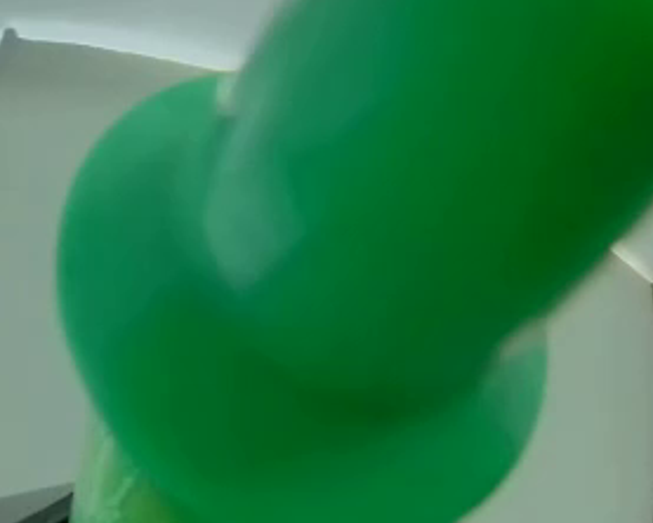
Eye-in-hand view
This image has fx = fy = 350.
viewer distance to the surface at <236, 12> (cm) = 44.4
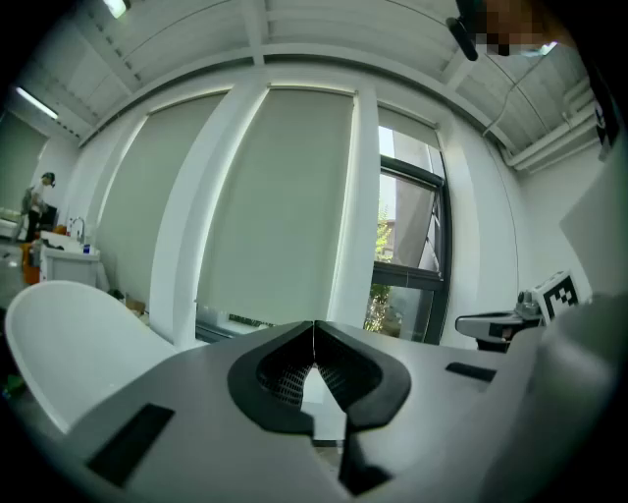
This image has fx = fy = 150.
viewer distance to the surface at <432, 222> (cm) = 114.2
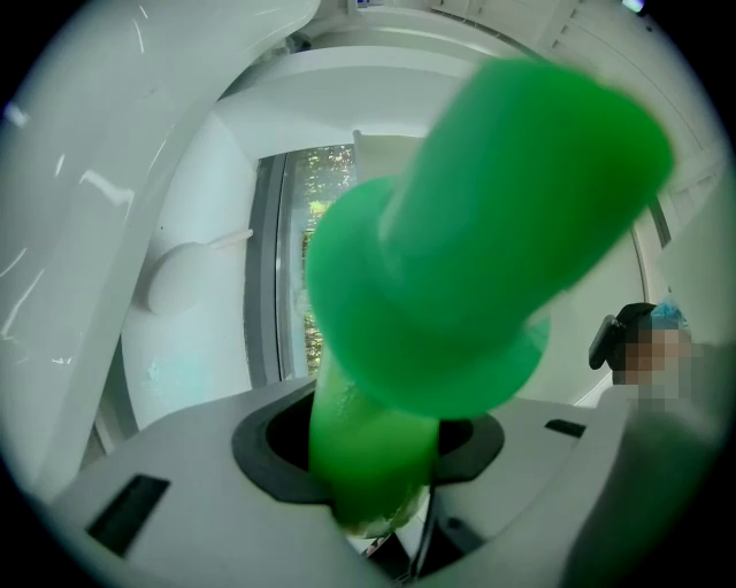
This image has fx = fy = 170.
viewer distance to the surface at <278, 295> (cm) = 48.6
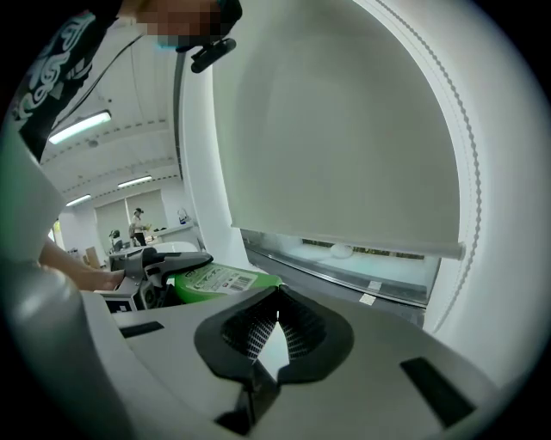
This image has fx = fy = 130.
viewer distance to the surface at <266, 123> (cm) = 28.8
